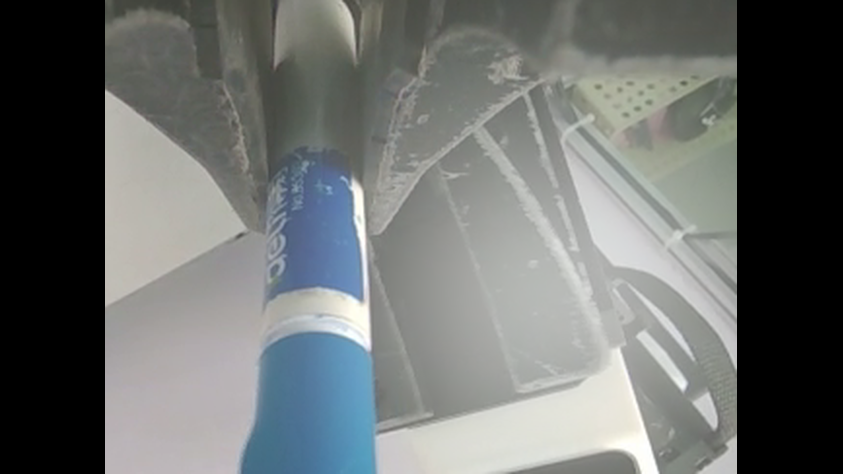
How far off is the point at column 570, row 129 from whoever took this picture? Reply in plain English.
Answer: The distance from the camera to the point at column 570, row 129 is 0.863 meters.
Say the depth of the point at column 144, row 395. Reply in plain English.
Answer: Relative to the camera, the point at column 144, row 395 sits at a depth of 0.761 meters.
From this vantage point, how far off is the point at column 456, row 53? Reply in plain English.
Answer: The scene depth at the point at column 456, row 53 is 0.071 meters.
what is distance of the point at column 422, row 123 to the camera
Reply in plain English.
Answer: From the viewpoint of this photo, the point at column 422, row 123 is 0.094 meters away.
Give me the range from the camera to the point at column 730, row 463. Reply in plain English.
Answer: Seen from the camera, the point at column 730, row 463 lies at a depth of 0.684 meters.
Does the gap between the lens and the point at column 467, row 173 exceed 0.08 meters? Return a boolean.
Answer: true
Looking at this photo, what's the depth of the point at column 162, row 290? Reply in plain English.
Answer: Relative to the camera, the point at column 162, row 290 sits at a depth of 0.829 meters.
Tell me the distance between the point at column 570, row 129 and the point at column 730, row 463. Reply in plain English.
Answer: The distance of the point at column 570, row 129 from the point at column 730, row 463 is about 0.374 meters.
